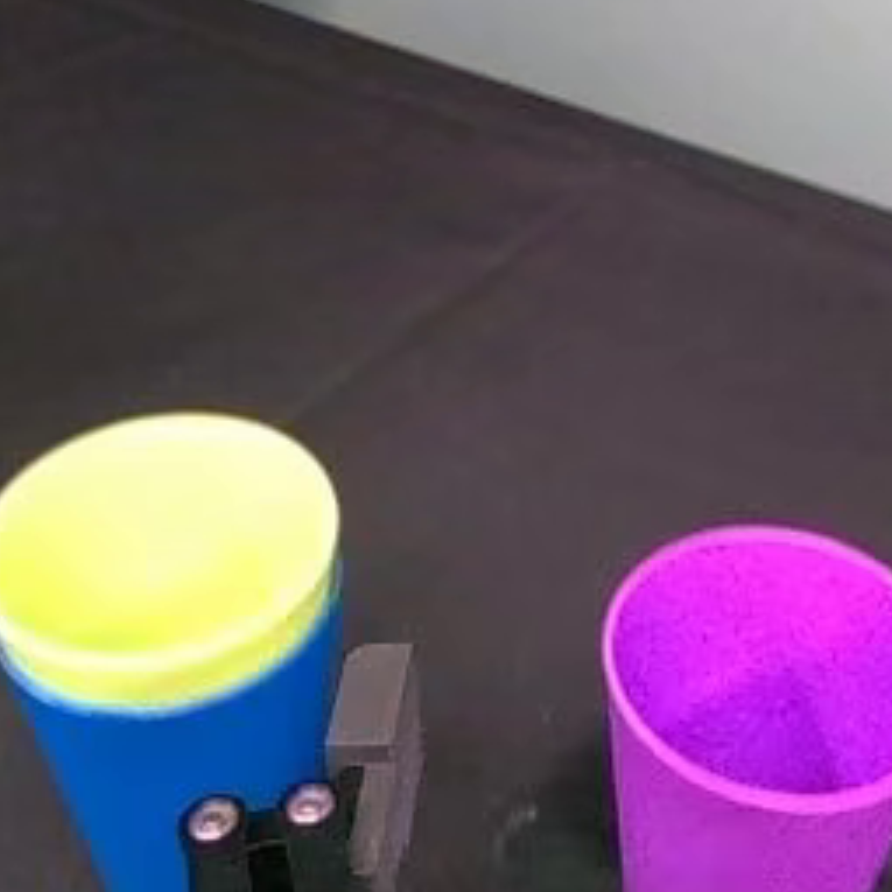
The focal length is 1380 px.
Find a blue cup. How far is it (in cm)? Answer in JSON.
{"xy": [145, 788], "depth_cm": 24.1}
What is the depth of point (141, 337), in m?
0.457
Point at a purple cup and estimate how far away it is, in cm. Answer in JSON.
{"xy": [771, 729], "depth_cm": 29.1}
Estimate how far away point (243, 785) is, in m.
0.248
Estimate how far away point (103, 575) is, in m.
0.273
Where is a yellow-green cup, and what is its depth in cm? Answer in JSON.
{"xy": [159, 550], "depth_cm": 28.1}
